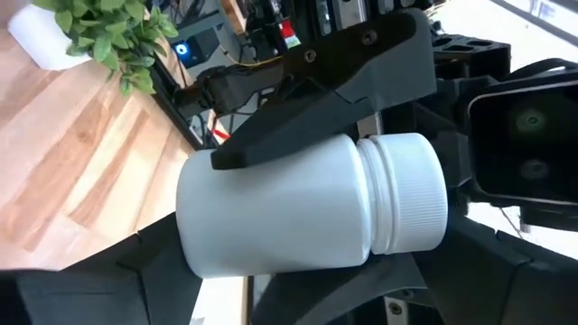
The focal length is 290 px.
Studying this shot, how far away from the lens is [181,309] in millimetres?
77

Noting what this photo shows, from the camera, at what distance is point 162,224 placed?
0.259 feet

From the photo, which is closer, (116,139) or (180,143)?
(116,139)

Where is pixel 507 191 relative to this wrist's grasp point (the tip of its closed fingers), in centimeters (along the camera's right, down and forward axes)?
(8.0, -0.6, 1.0)

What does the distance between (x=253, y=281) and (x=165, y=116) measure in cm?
41.2

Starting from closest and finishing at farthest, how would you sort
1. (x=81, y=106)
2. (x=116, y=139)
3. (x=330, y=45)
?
(x=330, y=45) < (x=81, y=106) < (x=116, y=139)

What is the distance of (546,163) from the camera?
0.11 meters

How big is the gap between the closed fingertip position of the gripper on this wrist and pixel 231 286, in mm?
559

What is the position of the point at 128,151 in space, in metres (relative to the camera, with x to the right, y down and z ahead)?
(-0.233, -0.014, 0.432)

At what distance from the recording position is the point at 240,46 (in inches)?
157.51

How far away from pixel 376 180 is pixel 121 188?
16.16 inches

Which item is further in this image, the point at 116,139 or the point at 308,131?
the point at 116,139

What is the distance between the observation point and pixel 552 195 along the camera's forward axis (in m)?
0.11

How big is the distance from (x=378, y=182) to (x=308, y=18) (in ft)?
0.32

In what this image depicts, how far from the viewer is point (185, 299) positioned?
0.08m

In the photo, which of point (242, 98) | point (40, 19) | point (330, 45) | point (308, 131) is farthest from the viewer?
point (242, 98)

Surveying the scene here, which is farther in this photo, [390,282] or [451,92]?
[451,92]

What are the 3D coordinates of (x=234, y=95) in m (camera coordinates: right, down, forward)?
(-0.096, -0.121, 0.543)

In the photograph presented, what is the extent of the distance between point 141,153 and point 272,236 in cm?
44.5

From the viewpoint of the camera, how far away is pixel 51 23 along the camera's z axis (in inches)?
11.58

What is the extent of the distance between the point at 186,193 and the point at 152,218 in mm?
411

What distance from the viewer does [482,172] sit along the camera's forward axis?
0.12m

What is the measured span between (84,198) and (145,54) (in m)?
0.18

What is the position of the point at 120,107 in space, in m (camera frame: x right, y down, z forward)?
(-0.251, -0.080, 0.441)

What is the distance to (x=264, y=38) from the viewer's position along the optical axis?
3895mm

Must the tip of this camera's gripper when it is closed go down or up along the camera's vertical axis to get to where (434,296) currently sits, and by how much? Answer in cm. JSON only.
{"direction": "down", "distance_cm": 2.2}

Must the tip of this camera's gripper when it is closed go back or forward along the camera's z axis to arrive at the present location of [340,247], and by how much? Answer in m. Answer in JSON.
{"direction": "back", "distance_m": 0.037}
